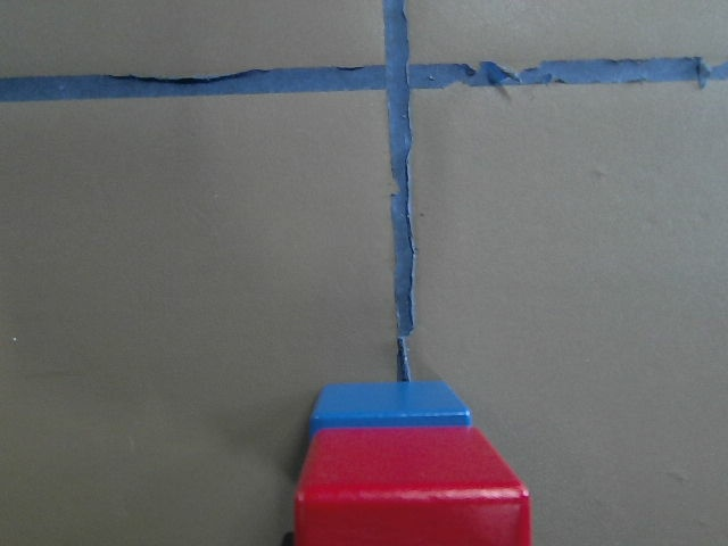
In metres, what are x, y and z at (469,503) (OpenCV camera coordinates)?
(0.025, 0.054, 0.126)

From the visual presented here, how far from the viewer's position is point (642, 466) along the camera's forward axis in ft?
0.705

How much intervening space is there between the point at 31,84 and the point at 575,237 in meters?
0.230

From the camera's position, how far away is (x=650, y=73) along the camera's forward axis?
21.9cm

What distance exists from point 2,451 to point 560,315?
230 mm

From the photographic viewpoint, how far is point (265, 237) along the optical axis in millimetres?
214

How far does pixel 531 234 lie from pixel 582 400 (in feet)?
0.232

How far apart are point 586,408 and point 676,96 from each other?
0.135 metres

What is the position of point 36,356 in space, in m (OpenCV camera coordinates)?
(-0.131, 0.032, 0.211)

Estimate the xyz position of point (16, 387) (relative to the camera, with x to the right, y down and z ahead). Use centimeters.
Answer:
(-13.9, 4.4, 21.1)

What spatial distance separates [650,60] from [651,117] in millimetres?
24

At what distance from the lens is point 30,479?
21.0cm

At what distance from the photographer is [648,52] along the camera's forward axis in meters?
0.219

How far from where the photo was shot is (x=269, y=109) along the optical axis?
21.5 cm

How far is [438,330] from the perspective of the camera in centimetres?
21.4

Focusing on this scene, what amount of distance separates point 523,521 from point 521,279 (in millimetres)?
110

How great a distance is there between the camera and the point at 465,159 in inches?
8.52

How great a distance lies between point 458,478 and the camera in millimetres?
131
